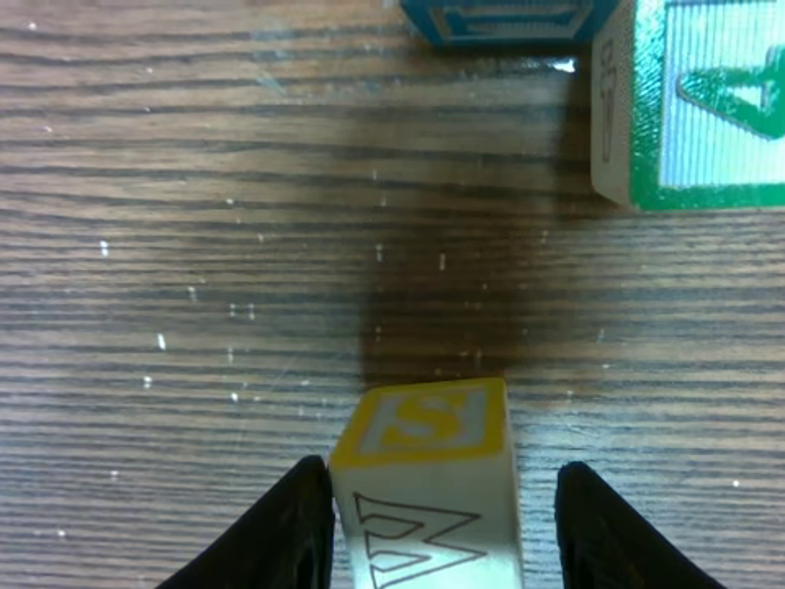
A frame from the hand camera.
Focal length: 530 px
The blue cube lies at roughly 3.2 inches from the camera.
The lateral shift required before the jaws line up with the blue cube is 0.3 inches right.
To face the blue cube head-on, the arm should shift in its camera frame up.
